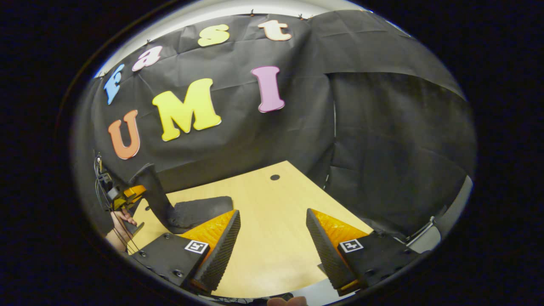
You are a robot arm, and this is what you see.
pixel [283, 213] camera range = 18.0 inches
nearer item, pixel [348, 242] vs pixel [309, 241] = Pixel [348, 242]
farther from viewpoint pixel [287, 182] vs the light wooden table @ [272, 238] = Pixel [287, 182]
depth of pixel [263, 230] = 15.7 inches
pixel [263, 230] to the light wooden table @ [272, 238] straight line = 1.9 inches
camera proximity pixel [200, 234] vs pixel [307, 125] = Pixel [200, 234]
